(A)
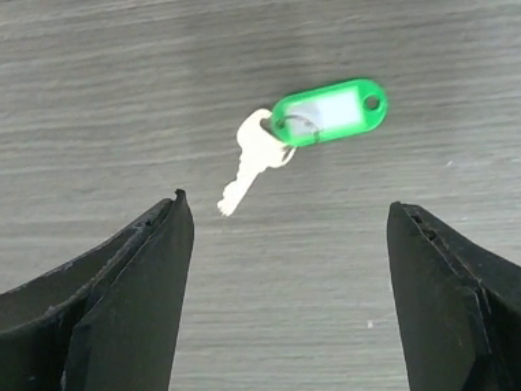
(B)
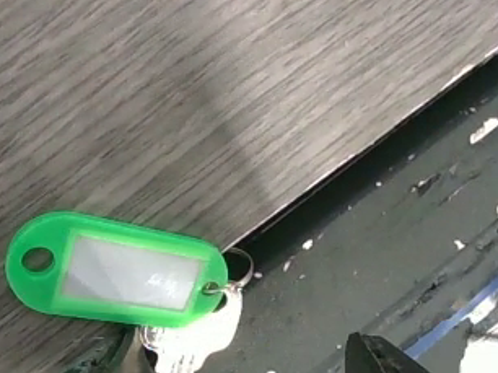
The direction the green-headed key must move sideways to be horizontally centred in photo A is left.
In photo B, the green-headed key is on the left.
